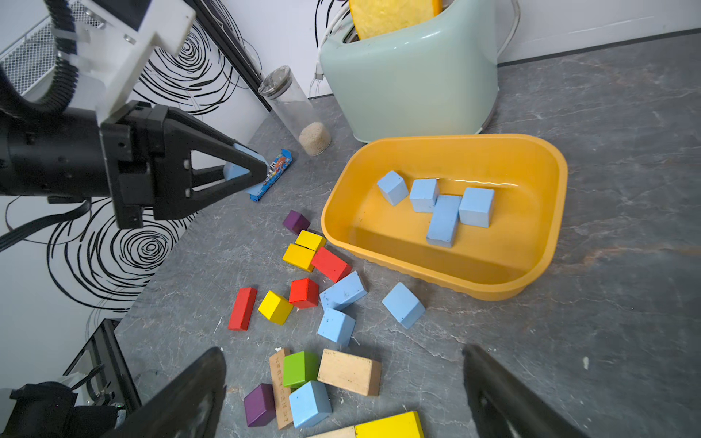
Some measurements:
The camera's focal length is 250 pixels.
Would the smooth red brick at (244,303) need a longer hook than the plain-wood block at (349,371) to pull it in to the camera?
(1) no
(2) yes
(2)

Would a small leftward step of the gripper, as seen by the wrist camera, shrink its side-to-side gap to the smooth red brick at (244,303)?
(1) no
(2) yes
(2)

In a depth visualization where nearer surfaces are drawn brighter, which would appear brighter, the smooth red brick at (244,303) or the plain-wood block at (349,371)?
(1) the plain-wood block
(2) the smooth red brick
(1)

